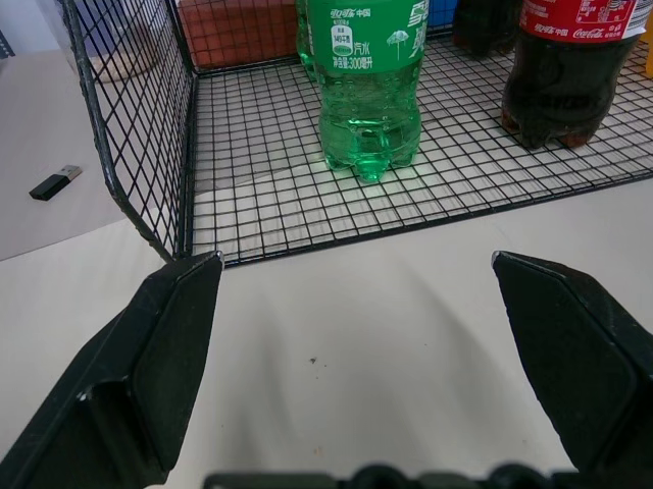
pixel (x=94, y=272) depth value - 9.0 inches
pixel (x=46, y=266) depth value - 9.4 inches
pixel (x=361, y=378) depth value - 6.6 inches
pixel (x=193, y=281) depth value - 3.2 inches
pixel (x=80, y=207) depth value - 11.0 inches
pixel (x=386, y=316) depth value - 7.4 inches
